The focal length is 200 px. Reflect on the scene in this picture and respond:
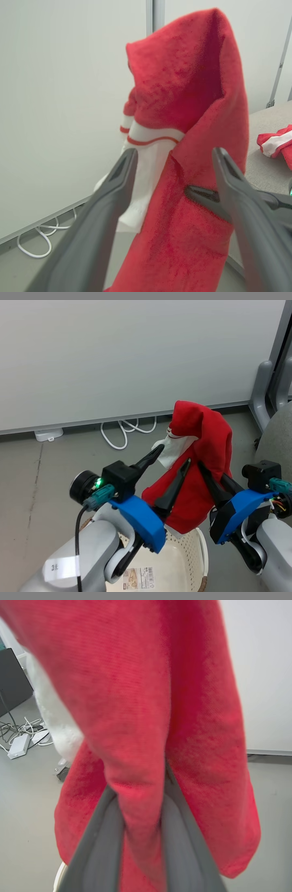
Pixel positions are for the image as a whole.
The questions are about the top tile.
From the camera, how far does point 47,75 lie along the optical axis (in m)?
0.56

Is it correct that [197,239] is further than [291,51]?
No

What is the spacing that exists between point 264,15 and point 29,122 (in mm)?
1175

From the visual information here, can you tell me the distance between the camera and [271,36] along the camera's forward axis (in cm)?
103.2

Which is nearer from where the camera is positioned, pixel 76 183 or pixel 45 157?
pixel 45 157

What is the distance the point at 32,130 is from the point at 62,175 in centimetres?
17.8

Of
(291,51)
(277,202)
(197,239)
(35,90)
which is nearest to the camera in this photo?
(277,202)

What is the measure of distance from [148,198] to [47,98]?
0.55m

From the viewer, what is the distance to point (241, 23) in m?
0.86

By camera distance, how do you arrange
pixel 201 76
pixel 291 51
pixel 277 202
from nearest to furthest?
pixel 201 76
pixel 277 202
pixel 291 51

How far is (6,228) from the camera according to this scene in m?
0.67

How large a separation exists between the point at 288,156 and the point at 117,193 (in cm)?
41.4

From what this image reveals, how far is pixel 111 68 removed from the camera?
652mm

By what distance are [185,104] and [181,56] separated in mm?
27

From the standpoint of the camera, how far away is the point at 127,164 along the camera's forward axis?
9.3cm

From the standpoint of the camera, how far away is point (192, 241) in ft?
0.51

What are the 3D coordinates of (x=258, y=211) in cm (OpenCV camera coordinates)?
(3.5, 2.1, 5.8)

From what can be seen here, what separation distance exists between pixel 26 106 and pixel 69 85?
0.12 metres

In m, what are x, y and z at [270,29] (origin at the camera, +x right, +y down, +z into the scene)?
(0.709, -0.671, 1.002)

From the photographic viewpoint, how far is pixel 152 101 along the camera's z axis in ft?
0.34

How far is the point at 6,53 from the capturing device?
49.8cm

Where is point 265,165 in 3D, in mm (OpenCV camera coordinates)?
(283, 49, 433)

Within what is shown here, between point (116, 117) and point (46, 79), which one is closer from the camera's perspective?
point (46, 79)
